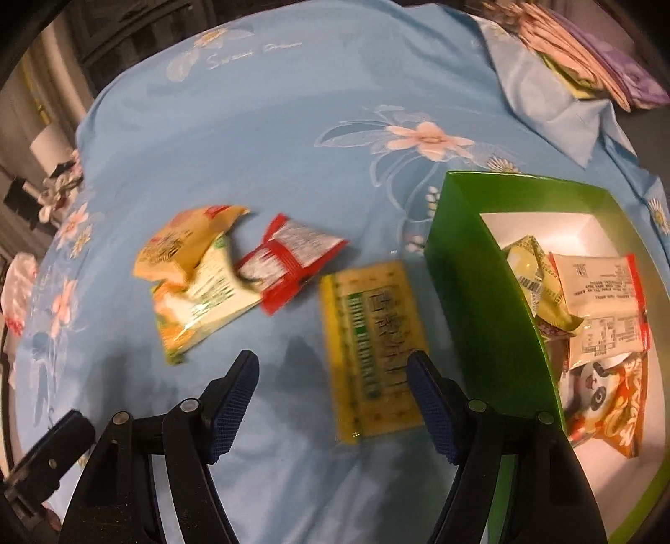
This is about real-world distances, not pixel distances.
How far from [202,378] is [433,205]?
220 mm

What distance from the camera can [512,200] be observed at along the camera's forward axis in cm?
13.3

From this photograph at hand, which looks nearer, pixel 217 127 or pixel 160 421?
pixel 160 421

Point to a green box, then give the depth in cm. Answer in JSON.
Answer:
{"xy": [481, 302], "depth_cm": 10.8}

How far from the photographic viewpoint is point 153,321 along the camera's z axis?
17.4 cm

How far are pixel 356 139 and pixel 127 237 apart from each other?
0.965 feet

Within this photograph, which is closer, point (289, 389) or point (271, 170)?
point (289, 389)

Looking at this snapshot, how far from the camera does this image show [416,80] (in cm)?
33.2

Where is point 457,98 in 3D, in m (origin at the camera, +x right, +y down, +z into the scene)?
(0.215, -0.326, 0.321)

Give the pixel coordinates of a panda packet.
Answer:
(603, 397)

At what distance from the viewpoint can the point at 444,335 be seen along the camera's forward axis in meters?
0.148

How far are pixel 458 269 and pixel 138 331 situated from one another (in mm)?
240

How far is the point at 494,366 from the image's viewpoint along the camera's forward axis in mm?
101

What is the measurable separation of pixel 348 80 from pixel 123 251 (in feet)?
1.402

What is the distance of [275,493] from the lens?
0.109 metres

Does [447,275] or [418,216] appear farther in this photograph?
[418,216]

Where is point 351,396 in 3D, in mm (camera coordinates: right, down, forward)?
(10, 61, 135)

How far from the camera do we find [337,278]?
0.562ft

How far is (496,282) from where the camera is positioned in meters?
0.095
